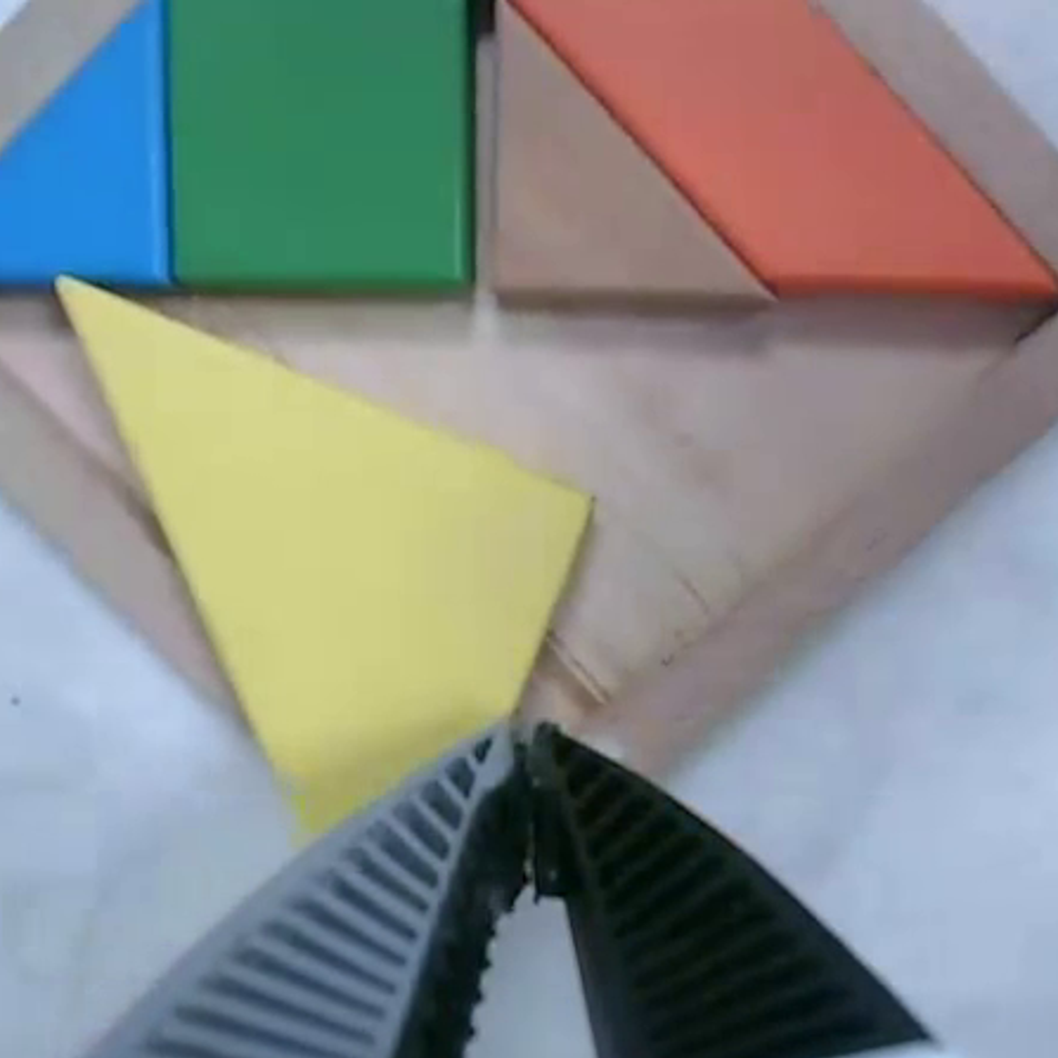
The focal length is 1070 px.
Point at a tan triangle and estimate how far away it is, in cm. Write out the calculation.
Position in the image: (592, 223)
Endpoints: (494, 280), (640, 146)
Size in pixels = sqrt((640 - 494)^2 + (280 - 146)^2) = 198 px
Actual size: about 2.3 cm
Distance = focal length * actual size / size in pixels = 1070 * 2.3 / 198 = 12.4 cm
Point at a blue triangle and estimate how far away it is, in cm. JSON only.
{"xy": [72, 202], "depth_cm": 12.9}
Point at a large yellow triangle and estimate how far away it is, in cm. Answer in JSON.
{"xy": [377, 562], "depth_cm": 13.4}
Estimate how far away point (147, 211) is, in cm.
12.9
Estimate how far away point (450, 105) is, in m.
0.13
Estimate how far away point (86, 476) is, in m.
0.14
